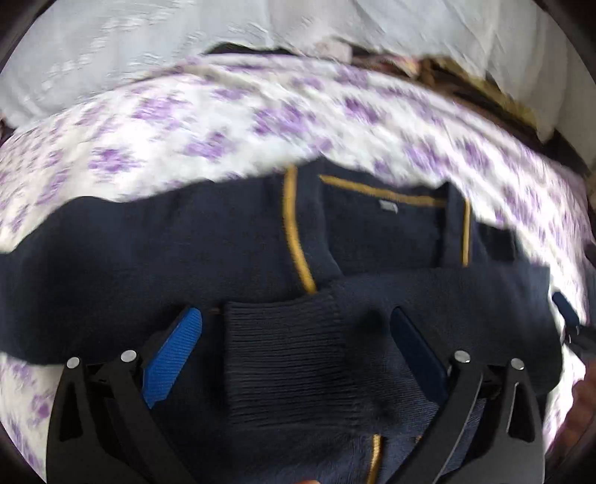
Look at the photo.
Question: The spot at (402, 353) and the spot at (471, 263): how much farther off is the second one? I need it in metres. Tell me briefly.
Answer: Roughly 0.044 m.

Question: How far away from the viewer does the spot at (263, 371) sit? I need it in metres. Tell me briefly.
Answer: Roughly 0.090 m.

Question: Work out whether the spot at (217, 143) or the spot at (257, 387) is the more distant one. Tell me briefly.
Answer: The spot at (217, 143).

Question: Range to the spot at (360, 383)? I need it in metres. Tell me briefly.
Answer: About 0.093 m.

Question: What's the length of the vector from the spot at (257, 387) to the spot at (263, 371)? I need it in metres. Tell me briefly.
Answer: Around 0.008 m, point to point.

